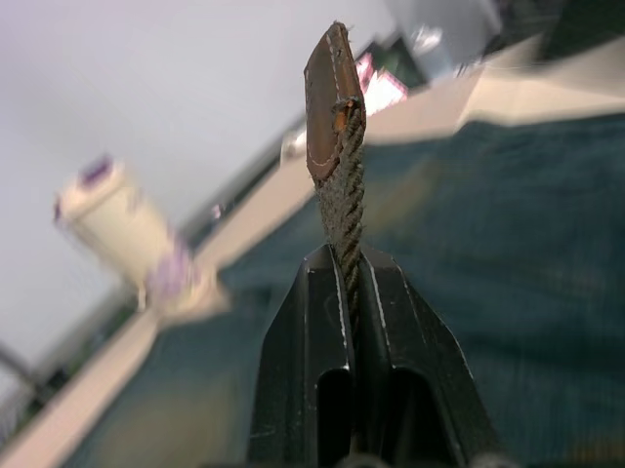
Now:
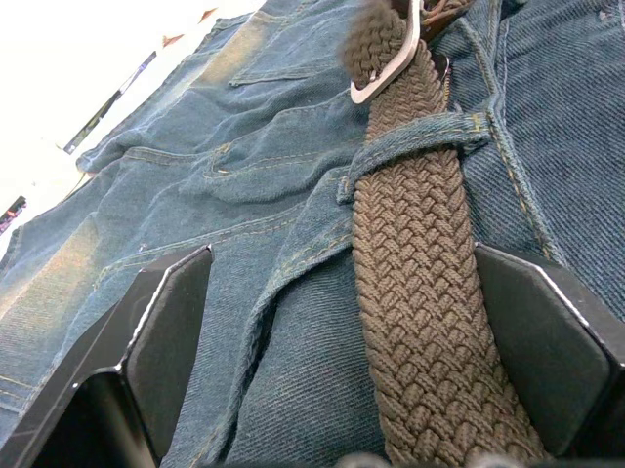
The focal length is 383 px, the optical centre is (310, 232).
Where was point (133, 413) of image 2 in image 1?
on the gripper
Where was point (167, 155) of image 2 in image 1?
hidden
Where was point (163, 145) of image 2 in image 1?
hidden
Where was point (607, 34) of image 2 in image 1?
out of view
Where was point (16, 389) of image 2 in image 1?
out of view
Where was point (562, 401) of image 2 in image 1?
on the gripper
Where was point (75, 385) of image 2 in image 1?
on the gripper
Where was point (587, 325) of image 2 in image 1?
on the gripper
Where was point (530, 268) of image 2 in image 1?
on the gripper
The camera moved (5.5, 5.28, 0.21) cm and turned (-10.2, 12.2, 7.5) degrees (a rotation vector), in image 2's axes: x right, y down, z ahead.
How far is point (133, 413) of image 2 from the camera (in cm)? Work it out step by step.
Same point in image 1: it moves with the camera, so can't triangulate
Depth: about 6.0 cm
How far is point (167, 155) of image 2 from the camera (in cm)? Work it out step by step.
Same point in image 1: hidden, so can't triangulate
Depth: about 27.8 cm
